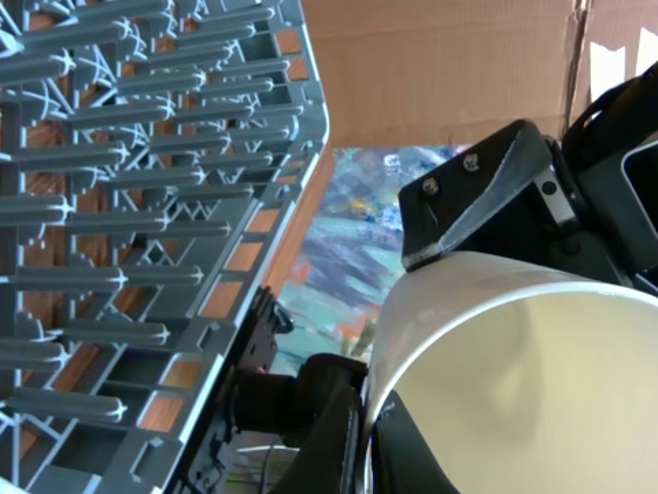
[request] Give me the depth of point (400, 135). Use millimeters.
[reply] approximately 824 millimeters
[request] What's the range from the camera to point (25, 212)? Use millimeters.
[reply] approximately 238 millimeters
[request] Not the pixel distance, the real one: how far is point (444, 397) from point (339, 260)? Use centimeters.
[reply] approximately 91.7 centimeters
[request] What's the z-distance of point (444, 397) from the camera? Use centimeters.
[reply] approximately 14.0 centimeters
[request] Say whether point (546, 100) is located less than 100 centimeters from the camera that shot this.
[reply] yes
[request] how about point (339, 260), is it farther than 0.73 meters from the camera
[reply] yes
